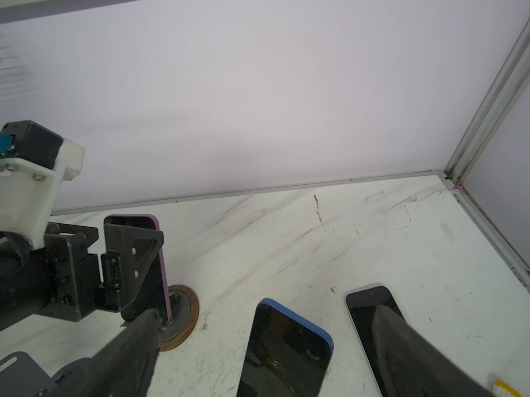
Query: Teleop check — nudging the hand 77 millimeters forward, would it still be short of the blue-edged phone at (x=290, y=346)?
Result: Nope.
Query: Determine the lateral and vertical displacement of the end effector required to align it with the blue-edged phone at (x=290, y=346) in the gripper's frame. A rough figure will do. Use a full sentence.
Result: Relative to where the gripper currently aims, the blue-edged phone at (x=290, y=346) lies 22 millimeters right and 108 millimeters down.
